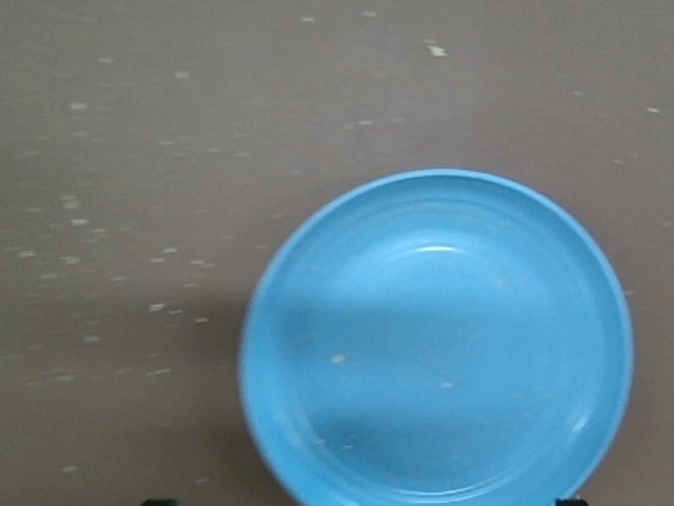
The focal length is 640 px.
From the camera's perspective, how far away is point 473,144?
1.089 feet

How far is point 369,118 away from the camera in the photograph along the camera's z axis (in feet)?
1.083

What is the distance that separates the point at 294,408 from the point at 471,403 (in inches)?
3.71

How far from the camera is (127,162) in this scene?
1.082 ft

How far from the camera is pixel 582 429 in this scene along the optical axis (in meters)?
0.326

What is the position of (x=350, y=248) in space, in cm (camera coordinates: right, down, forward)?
(0.7, -0.2, 32.4)

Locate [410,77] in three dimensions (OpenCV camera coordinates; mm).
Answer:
(39, -90, 329)

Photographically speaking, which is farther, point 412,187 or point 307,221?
point 307,221

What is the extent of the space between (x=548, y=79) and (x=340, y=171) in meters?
0.121

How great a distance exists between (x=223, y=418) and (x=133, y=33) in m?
0.199

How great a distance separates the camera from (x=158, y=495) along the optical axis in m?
0.344

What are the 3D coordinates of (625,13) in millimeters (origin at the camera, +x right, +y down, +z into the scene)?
(154, -128, 327)

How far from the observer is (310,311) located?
0.328 metres

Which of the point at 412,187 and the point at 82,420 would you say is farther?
the point at 82,420

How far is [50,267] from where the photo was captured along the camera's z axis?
1.094 feet

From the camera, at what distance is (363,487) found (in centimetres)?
33.3

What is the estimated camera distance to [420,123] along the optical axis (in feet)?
1.085

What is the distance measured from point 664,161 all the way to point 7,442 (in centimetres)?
37.8

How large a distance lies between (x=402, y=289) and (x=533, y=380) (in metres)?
0.088

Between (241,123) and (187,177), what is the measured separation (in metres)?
0.038
